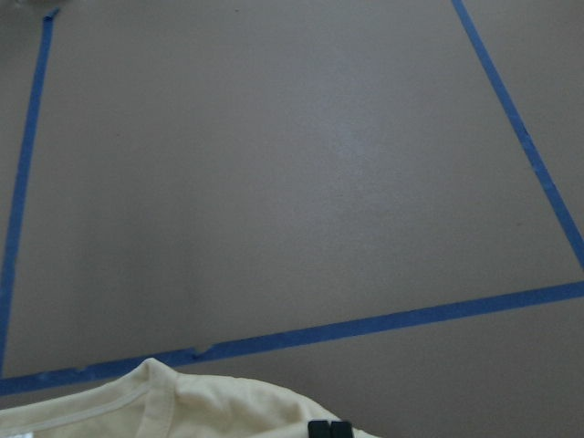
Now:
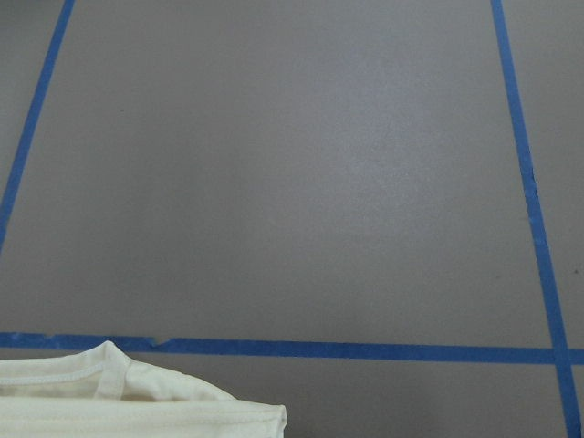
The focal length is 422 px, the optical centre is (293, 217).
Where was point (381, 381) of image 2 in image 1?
[437, 344]
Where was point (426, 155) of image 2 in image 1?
[423, 128]
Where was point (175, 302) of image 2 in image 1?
[210, 308]
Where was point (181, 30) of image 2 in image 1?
[161, 54]
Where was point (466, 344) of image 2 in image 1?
[508, 292]
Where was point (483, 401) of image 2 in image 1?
[539, 343]
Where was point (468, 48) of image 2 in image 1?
[436, 32]
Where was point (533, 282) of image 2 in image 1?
[553, 223]
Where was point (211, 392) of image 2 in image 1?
[268, 389]
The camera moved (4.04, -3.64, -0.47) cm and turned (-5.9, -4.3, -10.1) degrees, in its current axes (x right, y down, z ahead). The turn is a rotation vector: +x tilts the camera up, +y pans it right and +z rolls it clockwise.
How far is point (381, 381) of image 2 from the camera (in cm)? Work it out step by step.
Match in image 1: (437, 344)
Lens distortion: small
Corrected for the turn = (437, 344) rotated by (5.9, 4.3, 10.1) degrees = (448, 327)
Parallax in x = 448 - 381 = 67 px
Pixels from centre = 448 - 293 = 155 px
Depth = (focal length * move right - pixels from centre * move ahead) / parallax = (422 * 4.04 - 155 * (-0.47)) / 67 = (1704.88 - (-72.85)) / 67 = 1777.73 / 67 = 26.5 cm
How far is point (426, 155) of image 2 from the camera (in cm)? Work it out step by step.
Match in image 1: (423, 128)
Lens distortion: small
Corrected for the turn = (423, 128) rotated by (5.9, 4.3, 10.1) degrees = (481, 107)
Parallax in x = 481 - 426 = 55 px
Pixels from centre = 481 - 293 = 188 px
Depth = (focal length * move right - pixels from centre * move ahead) / parallax = (422 * 4.04 - 188 * (-0.47)) / 55 = (1704.88 - (-88.36)) / 55 = 1793.24 / 55 = 32.6 cm
